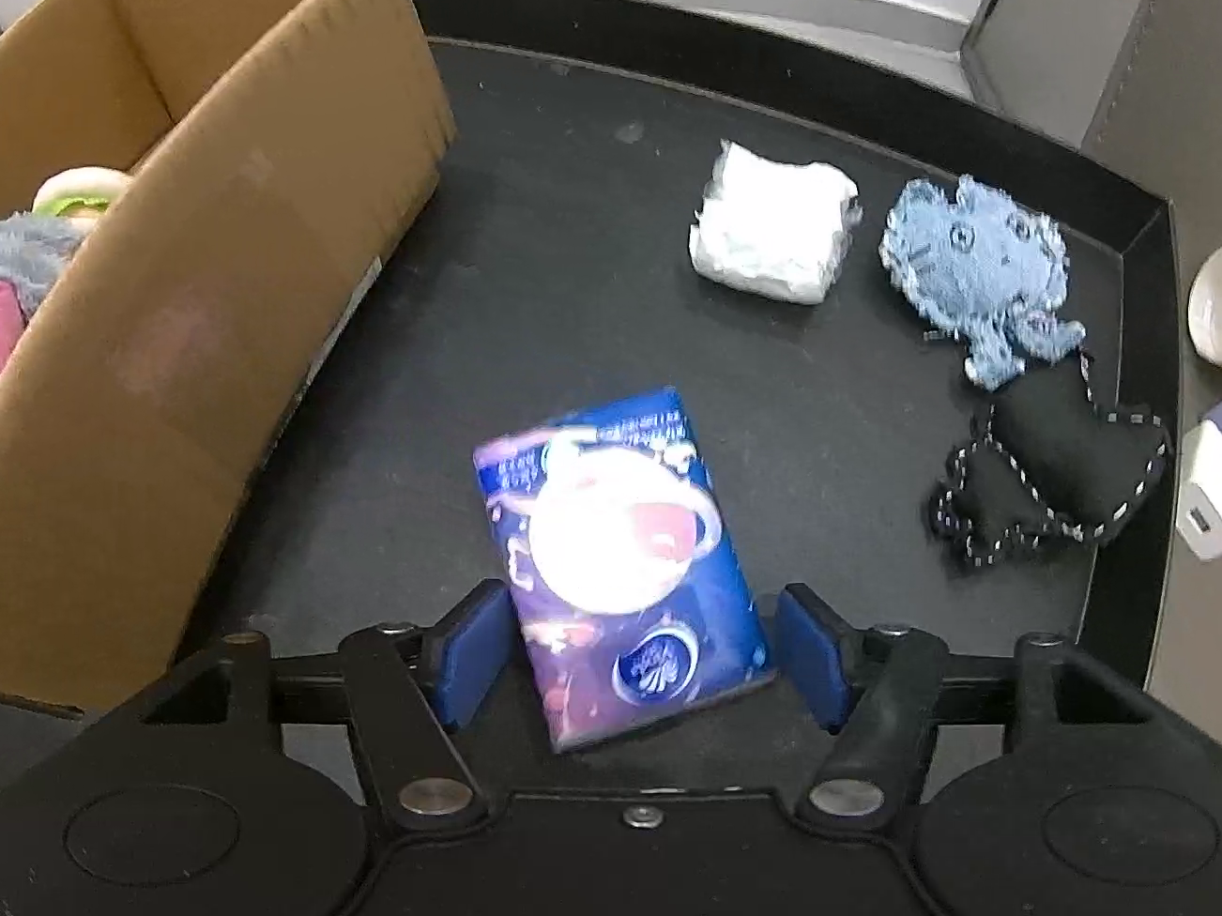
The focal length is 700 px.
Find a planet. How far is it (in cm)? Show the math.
Pixel: (624, 550)
Edge pixels: (551, 592), (672, 472)
Size in the image = √((672 - 551)² + (592 - 472)²) = 170 px
Real size ≈ 3.4 cm
Distance from the camera = focal length · real size / size in the image = 700 · 3.4 / 170 = 14.0 cm
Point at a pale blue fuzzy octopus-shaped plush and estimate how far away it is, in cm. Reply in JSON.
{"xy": [981, 268], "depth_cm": 18.3}
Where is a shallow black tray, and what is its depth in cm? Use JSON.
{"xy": [812, 90], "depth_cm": 21.6}
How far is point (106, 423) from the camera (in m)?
0.110
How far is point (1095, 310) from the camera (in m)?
0.199
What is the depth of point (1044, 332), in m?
0.180
